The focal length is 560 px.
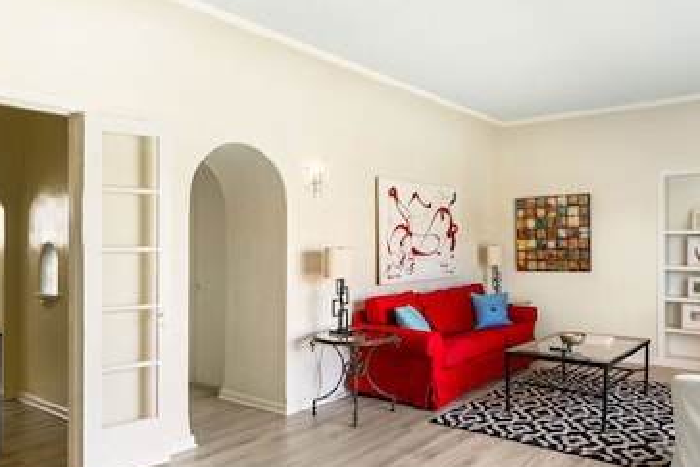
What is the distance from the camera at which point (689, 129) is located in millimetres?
5555

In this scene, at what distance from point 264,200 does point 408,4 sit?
191cm

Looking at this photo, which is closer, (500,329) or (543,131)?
(500,329)

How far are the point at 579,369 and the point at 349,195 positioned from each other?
2.94m

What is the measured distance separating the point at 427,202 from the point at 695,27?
9.48 ft

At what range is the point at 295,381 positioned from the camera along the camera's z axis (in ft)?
15.0

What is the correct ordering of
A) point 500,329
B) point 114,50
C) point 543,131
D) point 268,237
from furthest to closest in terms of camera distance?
point 543,131 > point 500,329 > point 268,237 > point 114,50

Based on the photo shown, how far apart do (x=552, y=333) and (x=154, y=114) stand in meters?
4.93

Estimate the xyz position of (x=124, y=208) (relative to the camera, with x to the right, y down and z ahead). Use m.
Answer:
(-1.34, -0.14, 3.60)

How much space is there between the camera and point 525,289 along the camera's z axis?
6.71 m

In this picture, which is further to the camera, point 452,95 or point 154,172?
point 452,95

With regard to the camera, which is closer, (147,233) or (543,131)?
(147,233)

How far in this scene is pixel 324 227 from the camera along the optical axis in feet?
15.9

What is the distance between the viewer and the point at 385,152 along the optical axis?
5.44m

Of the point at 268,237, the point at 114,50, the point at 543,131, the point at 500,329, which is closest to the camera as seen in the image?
the point at 114,50

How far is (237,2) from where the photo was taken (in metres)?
3.78

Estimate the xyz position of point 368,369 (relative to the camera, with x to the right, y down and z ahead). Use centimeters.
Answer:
(18, 121, 492)

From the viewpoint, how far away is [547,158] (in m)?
6.58

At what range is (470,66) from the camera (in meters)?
4.80

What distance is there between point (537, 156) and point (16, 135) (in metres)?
5.33

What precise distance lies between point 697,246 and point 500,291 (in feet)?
7.37

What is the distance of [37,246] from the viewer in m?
5.01

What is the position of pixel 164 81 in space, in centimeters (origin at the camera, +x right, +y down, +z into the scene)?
(-115, -95, 377)
